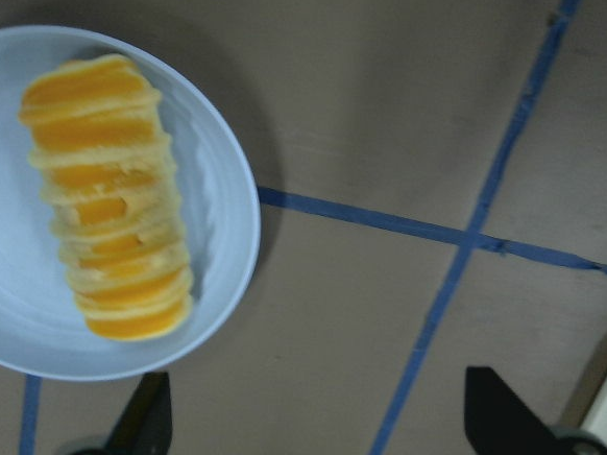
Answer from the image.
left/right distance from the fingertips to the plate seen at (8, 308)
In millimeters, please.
left: 173 millimeters
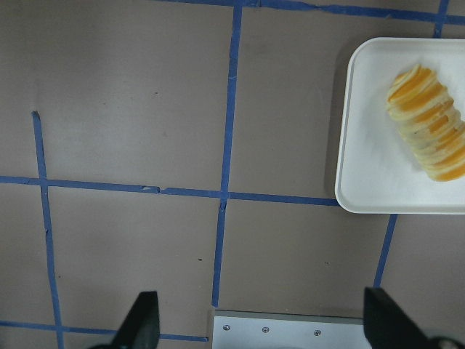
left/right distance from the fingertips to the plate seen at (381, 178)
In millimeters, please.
right: 184 millimeters
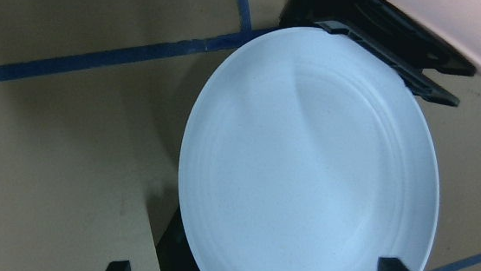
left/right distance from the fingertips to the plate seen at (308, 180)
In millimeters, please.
right: 50 millimeters
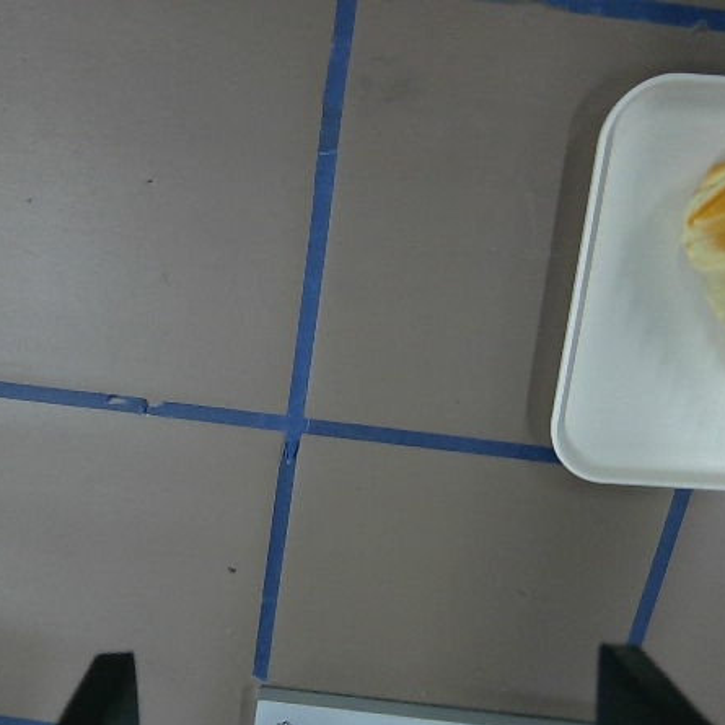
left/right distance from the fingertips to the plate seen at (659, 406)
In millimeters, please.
right: 190 millimeters
